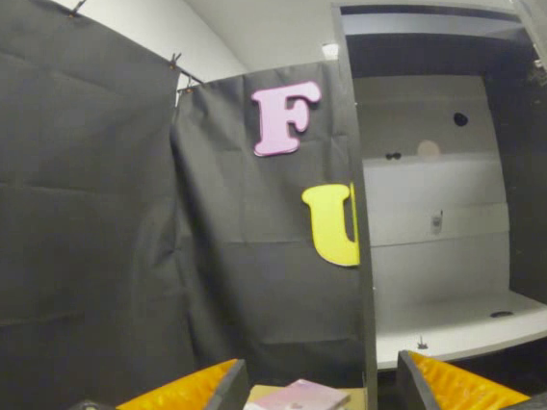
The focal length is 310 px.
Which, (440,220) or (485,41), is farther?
(440,220)

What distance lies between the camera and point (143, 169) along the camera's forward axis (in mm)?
977

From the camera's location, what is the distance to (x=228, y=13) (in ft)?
5.752

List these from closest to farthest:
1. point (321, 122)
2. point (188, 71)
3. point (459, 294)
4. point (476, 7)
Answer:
point (476, 7) → point (459, 294) → point (321, 122) → point (188, 71)

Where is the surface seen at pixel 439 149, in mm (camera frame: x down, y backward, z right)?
(-135, -578, 351)

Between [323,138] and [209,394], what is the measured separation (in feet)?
3.223

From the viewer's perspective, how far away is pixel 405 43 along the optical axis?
0.430 m

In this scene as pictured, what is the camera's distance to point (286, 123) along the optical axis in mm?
1052

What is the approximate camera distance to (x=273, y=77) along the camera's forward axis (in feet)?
3.645

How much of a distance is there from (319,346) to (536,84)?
940 mm

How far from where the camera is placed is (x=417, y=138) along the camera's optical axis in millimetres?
593

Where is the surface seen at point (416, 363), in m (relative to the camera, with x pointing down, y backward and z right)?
(0.085, -0.115, 0.064)

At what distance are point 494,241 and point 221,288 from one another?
2.622 feet

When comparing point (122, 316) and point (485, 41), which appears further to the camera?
point (122, 316)

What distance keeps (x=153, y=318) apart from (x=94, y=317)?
20.9 cm

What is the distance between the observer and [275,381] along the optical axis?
2.823 feet

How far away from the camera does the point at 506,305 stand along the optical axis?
43.5 cm

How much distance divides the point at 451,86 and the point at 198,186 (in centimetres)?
84.1

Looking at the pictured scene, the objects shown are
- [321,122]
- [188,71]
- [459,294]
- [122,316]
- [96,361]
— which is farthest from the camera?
[188,71]

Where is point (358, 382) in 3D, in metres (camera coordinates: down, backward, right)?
(0.630, -0.782, 0.242)

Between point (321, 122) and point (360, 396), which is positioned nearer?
point (360, 396)

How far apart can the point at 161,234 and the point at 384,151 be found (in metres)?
0.748

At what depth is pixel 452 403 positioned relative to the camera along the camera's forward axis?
0.075 meters
